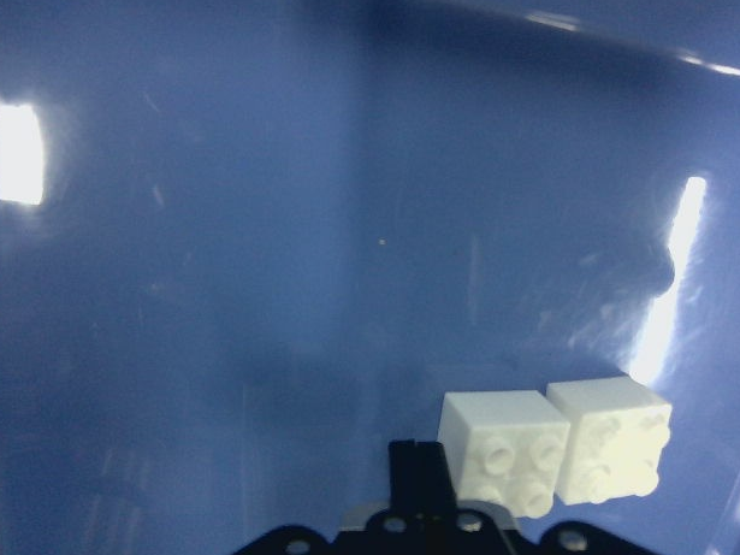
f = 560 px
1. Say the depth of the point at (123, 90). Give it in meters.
approximately 0.124 meters
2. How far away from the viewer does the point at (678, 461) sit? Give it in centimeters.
approximately 20.6 centimeters
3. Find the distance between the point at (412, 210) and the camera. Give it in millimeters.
approximately 149 millimeters
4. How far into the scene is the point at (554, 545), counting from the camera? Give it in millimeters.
approximately 105 millimeters
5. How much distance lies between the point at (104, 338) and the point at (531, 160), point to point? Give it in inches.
approximately 4.8 inches
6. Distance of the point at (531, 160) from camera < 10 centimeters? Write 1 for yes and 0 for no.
0
